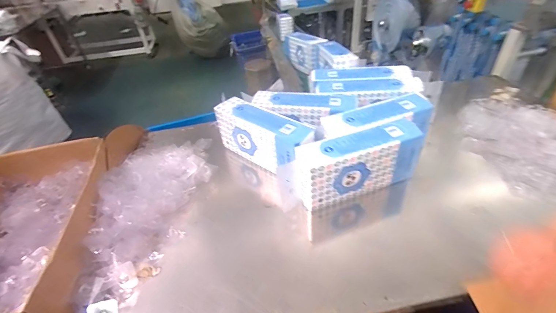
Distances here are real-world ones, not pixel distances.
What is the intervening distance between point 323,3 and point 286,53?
1352 mm

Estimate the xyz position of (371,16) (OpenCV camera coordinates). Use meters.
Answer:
(0.794, -1.187, 2.408)

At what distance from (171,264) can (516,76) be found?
1759 millimetres

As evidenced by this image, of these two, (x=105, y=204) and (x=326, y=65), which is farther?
(x=326, y=65)

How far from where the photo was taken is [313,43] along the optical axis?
126.4 centimetres

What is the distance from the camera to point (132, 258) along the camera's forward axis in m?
0.660

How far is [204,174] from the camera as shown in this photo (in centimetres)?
86.8

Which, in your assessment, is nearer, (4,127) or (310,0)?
(4,127)

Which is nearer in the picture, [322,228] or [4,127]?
[322,228]

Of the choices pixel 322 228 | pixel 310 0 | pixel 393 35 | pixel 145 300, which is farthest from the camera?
pixel 310 0

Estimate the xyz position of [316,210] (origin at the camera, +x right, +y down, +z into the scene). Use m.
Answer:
(0.104, 0.143, 0.757)

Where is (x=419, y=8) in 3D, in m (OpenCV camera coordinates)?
(0.977, -1.017, 1.960)

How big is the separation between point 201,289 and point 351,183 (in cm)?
44.5

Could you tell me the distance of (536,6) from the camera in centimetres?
113.0

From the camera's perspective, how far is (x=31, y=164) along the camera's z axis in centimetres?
85.3

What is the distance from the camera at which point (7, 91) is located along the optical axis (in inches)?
63.85

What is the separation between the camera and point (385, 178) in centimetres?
76.7

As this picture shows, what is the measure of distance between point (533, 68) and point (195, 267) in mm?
1741

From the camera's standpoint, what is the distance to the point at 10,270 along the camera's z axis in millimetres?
658

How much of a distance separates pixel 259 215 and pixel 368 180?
30.7 cm

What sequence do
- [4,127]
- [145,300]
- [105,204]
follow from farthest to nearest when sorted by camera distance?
[4,127]
[105,204]
[145,300]

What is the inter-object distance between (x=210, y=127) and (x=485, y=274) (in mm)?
924

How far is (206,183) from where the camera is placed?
854mm
